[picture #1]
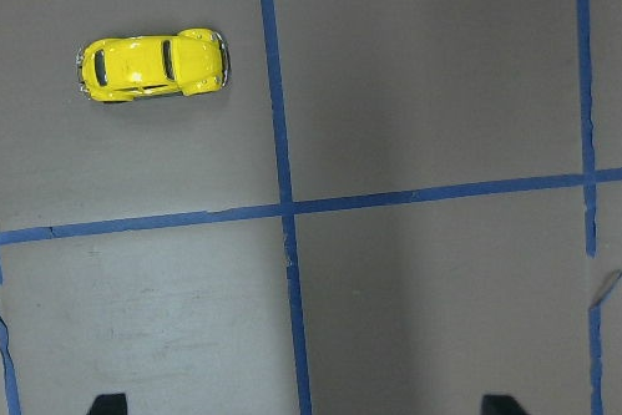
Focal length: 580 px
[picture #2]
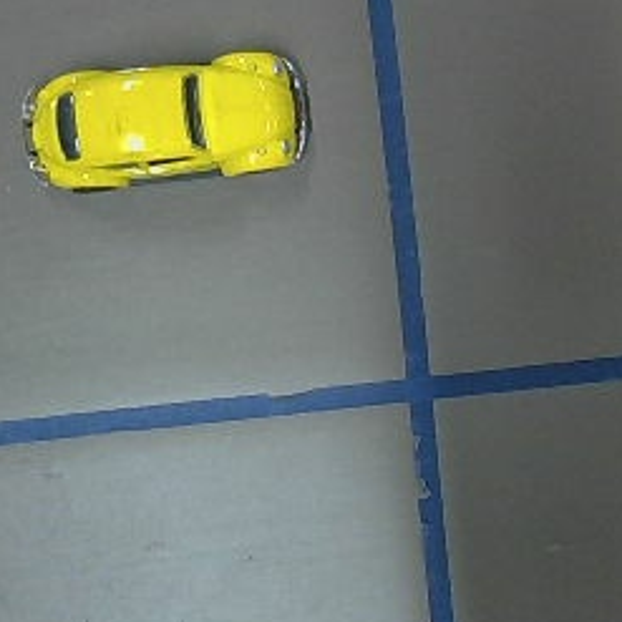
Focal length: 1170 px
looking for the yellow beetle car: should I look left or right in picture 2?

left

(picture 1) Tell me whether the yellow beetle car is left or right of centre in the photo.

left

